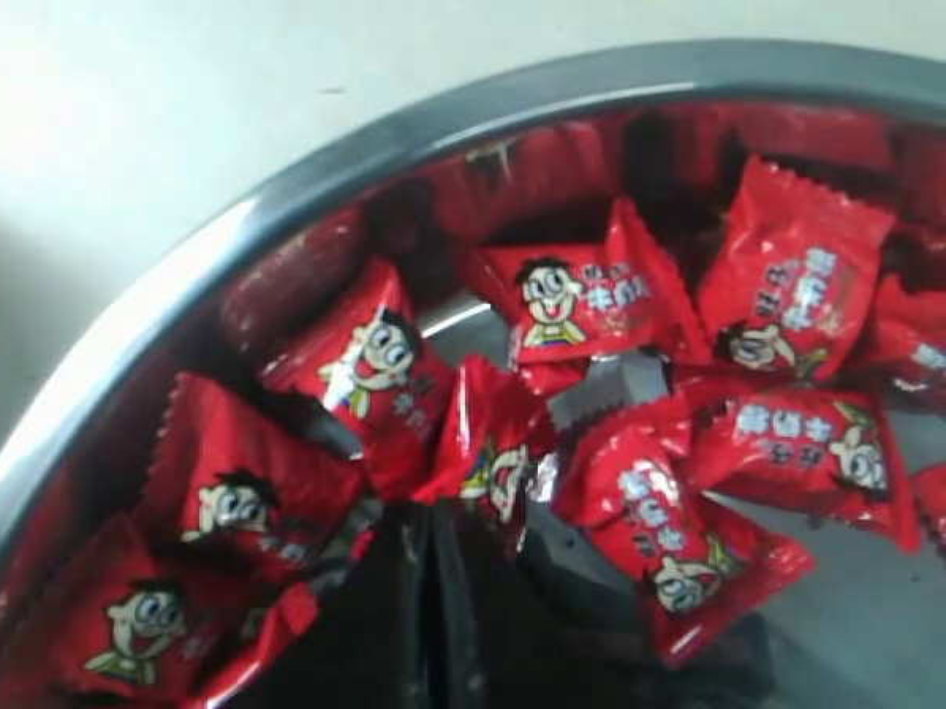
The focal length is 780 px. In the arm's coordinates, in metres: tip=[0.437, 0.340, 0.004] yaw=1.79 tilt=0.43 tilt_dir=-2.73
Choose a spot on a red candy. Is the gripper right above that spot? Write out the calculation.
Red candy: pixel (785, 291)
Where the gripper would land: (442, 534)
Gap right in the picture ≈ 0.054 m
Gap up in the picture ≈ 0.042 m
Picture right, in the arm's axes = (cos(yaw), sin(yaw)) = (cos(1.79), sin(1.79)) = (-0.217, 0.976)
Picture up, in the arm's axes = (-sin(yaw), cos(yaw)) = (-0.976, -0.217)
Move = gap right × picture right + gap up × picture up = 0.054 × (-0.217, 0.976) + 0.042 × (-0.976, -0.217) = (-0.053, 0.044) m
Target = tip + move = (0.437, 0.340) + (-0.053, 0.044) = (0.384, 0.384) m
Distance to move = √((-0.053)² + 0.044²) = 0.069 m
Lined up (within 0.02 m)? 0.069 ≥ 0.02, so no
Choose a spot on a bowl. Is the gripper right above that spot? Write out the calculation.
Bowl: pixel (540, 143)
Where the gripper would land: (442, 534)
Gap right in the picture ≈ 0.014 m
Gap up in the picture ≈ 0.060 m
Picture right, in the arm's axes = (cos(yaw), sin(yaw)) = (cos(1.79), sin(1.79)) = (-0.217, 0.976)
Picture up, in the arm's axes = (-sin(yaw), cos(yaw)) = (-0.976, -0.217)
Move = gap right × picture right + gap up × picture up = 0.014 × (-0.217, 0.976) + 0.060 × (-0.976, -0.217) = (-0.062, 0.001) m
Target = tip + move = (0.437, 0.340) + (-0.062, 0.001) = (0.375, 0.341) m
Distance to move = √((-0.062)² + 0.001²) = 0.062 m
Lined up (within 0.02 m)? 0.062 ≥ 0.02, so no
